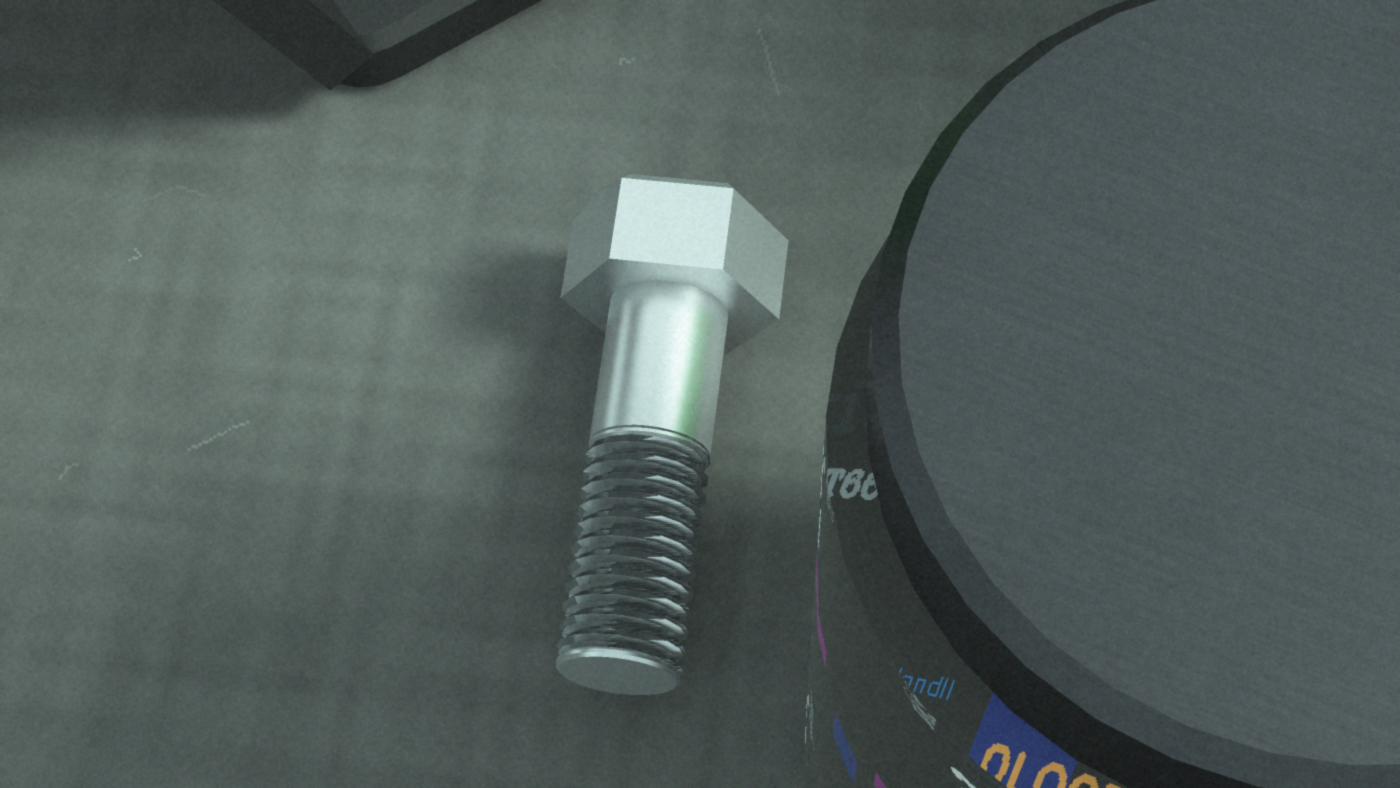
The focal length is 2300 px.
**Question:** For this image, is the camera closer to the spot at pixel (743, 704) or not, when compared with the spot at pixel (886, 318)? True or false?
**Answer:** False.

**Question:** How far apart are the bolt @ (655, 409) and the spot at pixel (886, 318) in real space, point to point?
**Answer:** 11.0 centimetres.

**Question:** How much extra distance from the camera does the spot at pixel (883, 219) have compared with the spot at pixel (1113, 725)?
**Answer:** 15.5 centimetres.

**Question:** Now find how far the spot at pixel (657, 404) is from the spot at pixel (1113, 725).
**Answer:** 12.8 centimetres.

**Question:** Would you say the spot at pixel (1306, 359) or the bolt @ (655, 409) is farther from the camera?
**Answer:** The bolt @ (655, 409).

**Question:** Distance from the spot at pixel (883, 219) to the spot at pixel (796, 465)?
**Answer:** 3.9 centimetres.

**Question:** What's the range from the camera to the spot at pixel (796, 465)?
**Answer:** 30.4 centimetres.

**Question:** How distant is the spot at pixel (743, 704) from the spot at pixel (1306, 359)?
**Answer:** 13.0 centimetres.

